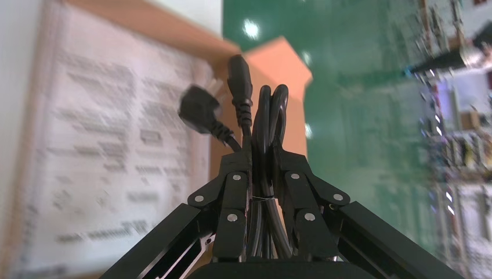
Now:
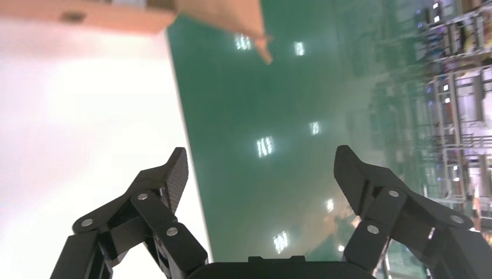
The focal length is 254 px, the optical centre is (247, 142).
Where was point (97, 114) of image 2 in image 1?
out of view
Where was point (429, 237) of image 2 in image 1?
on the gripper
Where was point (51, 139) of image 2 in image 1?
out of view
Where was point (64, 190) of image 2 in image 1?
out of view
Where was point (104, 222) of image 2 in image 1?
on the gripper
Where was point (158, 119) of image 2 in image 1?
out of view
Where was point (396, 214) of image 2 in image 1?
on the gripper
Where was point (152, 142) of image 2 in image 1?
out of view
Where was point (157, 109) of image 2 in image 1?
out of view
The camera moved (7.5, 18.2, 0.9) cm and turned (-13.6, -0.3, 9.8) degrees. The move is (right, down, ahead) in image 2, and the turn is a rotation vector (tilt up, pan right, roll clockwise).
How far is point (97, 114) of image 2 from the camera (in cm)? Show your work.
In image 1: out of view, so can't triangulate
Depth ≈ 24.4 cm
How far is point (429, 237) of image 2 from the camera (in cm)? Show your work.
In image 1: it moves with the camera, so can't triangulate
Depth ≈ 9.2 cm
